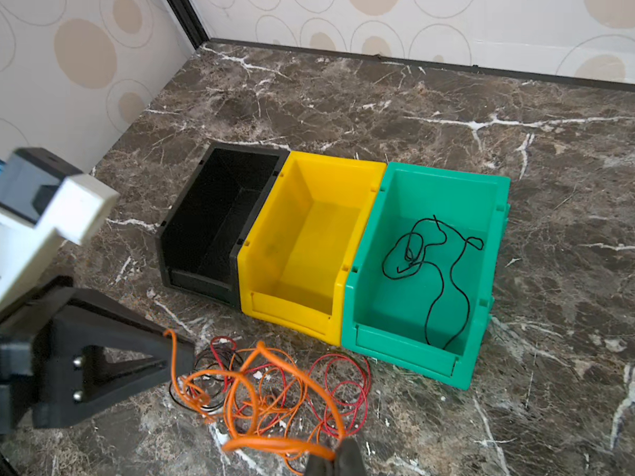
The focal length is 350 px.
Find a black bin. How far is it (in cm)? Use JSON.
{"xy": [207, 225], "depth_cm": 47.2}
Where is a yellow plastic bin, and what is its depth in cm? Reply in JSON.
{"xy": [295, 258], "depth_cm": 44.1}
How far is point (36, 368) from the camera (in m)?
0.18
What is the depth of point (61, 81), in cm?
62.1
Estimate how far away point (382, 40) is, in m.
0.60
